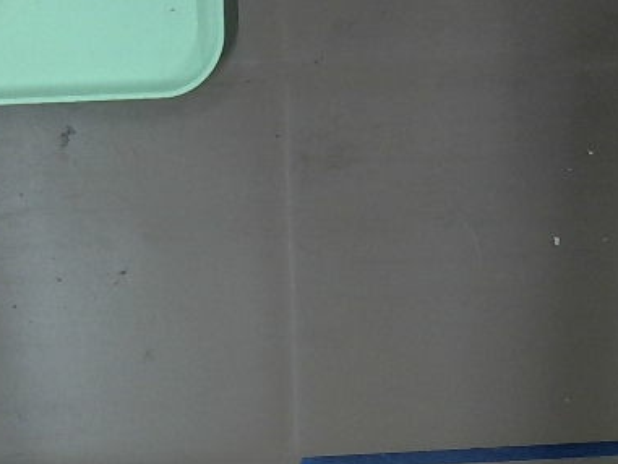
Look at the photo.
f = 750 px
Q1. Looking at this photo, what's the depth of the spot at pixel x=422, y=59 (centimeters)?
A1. 42.0 centimeters

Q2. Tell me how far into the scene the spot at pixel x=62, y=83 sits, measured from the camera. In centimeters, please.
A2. 40.4 centimeters

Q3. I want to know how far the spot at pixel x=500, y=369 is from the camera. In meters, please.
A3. 0.461 meters

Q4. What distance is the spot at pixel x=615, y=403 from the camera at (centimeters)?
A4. 47.1 centimeters

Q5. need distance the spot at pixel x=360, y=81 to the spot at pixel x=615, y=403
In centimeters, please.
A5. 25.5 centimeters

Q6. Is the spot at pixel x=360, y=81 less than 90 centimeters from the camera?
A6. yep

